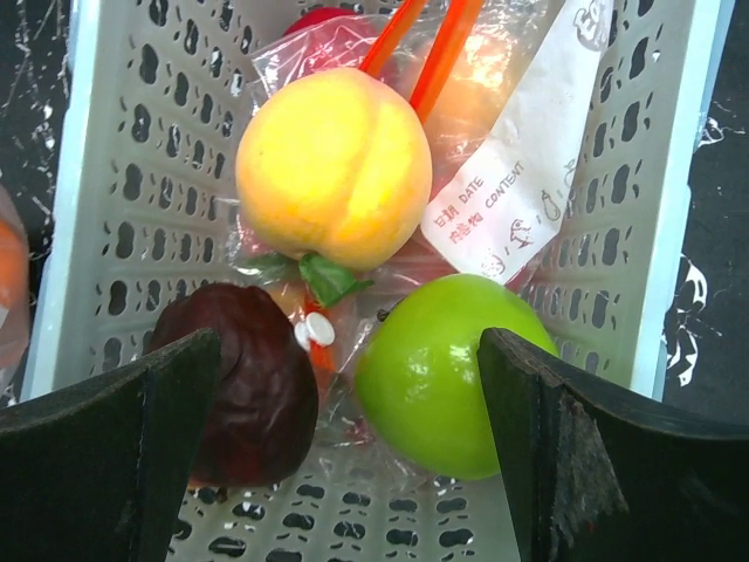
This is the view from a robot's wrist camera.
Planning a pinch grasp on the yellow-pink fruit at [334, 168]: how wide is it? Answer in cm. 7.5 centimeters.
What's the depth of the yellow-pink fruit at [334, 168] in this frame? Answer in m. 0.164 meters.
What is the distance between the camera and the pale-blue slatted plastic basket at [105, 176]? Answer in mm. 156 millimeters.
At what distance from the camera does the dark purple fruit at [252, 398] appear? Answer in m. 0.164 meters.
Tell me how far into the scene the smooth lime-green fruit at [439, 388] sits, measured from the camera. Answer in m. 0.151 meters.
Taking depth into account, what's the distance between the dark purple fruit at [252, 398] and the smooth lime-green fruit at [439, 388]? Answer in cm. 6.6 centimeters.
